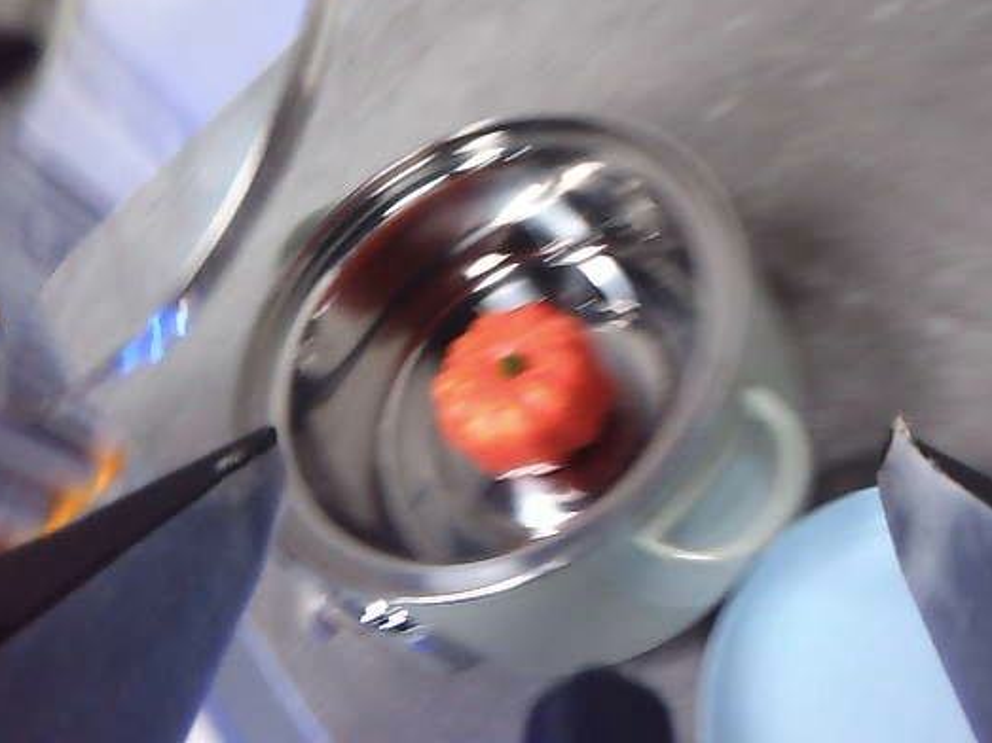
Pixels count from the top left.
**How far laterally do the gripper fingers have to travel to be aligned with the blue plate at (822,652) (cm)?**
right by 10.1 cm

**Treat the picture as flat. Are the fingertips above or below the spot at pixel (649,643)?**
above

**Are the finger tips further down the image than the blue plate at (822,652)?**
no

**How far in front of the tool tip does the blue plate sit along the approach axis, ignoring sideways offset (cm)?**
17.0 cm

